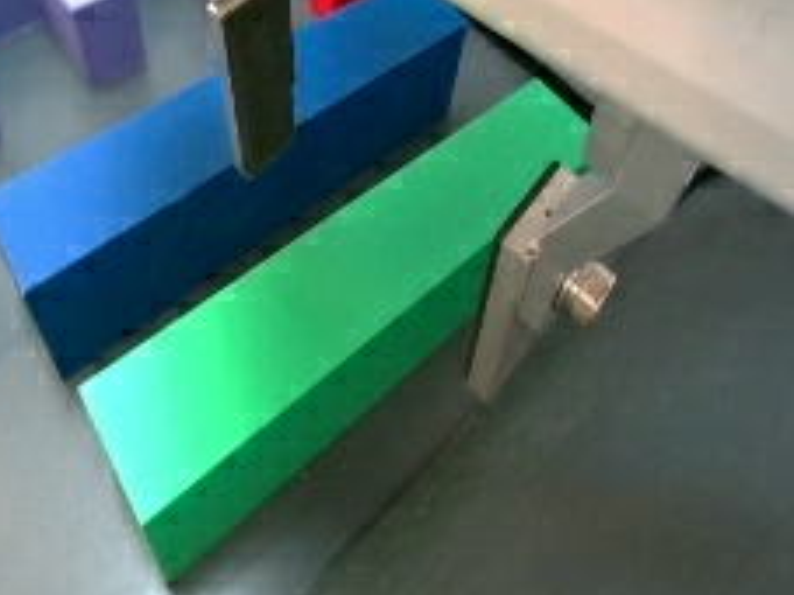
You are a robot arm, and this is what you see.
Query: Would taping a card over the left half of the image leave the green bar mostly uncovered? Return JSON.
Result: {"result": "no"}
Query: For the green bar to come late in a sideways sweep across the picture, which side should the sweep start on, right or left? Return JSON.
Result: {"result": "right"}
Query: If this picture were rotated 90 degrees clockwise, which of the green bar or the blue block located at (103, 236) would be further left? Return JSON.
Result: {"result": "the green bar"}
